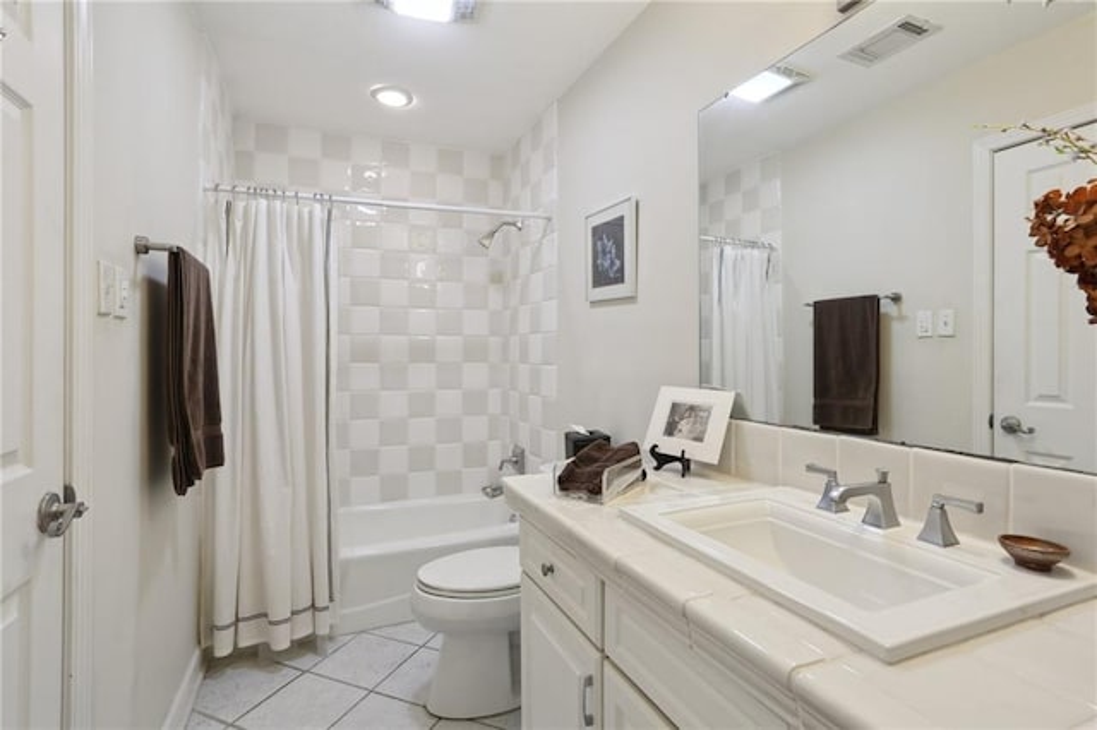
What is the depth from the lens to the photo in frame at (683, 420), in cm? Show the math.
Edges: (652, 411), (727, 430)
Physical size across the view: about 22.1 cm
Size in the image = sqrt((727 - 652)^2 + (430 - 411)^2) = 77 px
Focal length: about 530 px
Distance = focal length * physical size / size in the image = 530 * 22.1 / 77 = 152.1 cm
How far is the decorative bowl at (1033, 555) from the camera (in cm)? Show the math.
Edges: (997, 540), (1069, 556)
Physical size across the view: about 10.6 cm
Size in the image = sqrt((1069 - 997)^2 + (556 - 540)^2) = 74 px
Distance = focal length * physical size / size in the image = 530 * 10.6 / 74 = 75.9 cm
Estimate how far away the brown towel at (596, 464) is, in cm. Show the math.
Edges: (558, 489), (637, 443)
Physical size across the view: about 23.0 cm
Size in the image = sqrt((637 - 558)^2 + (489 - 443)^2) = 91 px
Distance = focal length * physical size / size in the image = 530 * 23.0 / 91 = 134.0 cm
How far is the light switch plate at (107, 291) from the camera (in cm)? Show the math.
Edges: (106, 261), (106, 316)
Physical size across the view: about 11.4 cm
Size in the image = 316 - 261 = 55 px
Distance = focal length * physical size / size in the image = 530 * 11.4 / 55 = 109.9 cm
